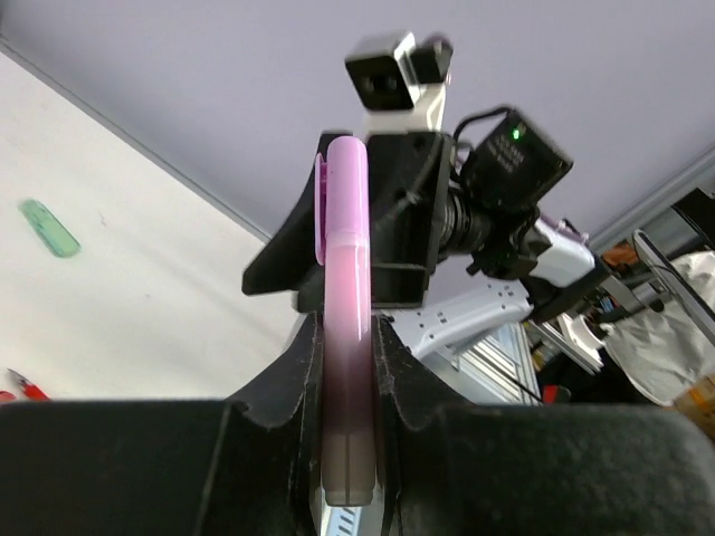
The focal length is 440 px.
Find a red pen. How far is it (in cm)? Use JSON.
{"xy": [30, 390], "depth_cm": 38.9}
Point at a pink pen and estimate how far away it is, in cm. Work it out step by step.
Position in the image: (341, 175)
Endpoints: (340, 137), (349, 505)
Size in pixels = √((349 − 340)² + (505 − 137)²) = 368 px
True size ≈ 11.4 cm
Depth = focal length × true size / size in pixels = 440 × 11.4 / 368 = 13.6 cm
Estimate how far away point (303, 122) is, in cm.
73.6
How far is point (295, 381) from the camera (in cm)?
8.9
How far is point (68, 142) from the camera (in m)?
0.619
